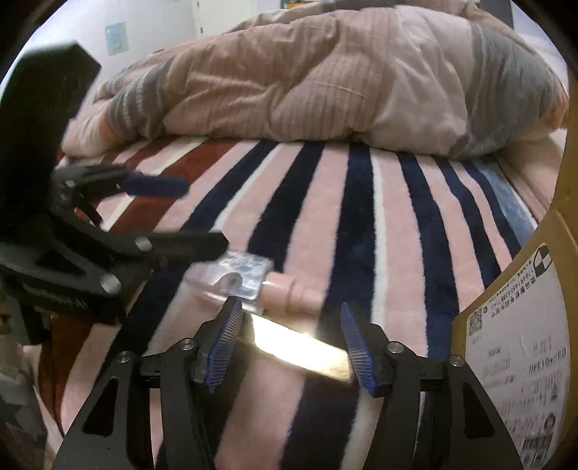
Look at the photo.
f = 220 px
[request] dist the spot at pixel (348,328) to the shiny gold bar located at (299,349)? [inches]
[reply] 1 inch
[request] What's the range from the camera to the shiny gold bar located at (299,349)? [inches]
[reply] 4 inches
[request] please estimate depth for the spot at pixel (348,328)
[inches]
[reply] 4 inches
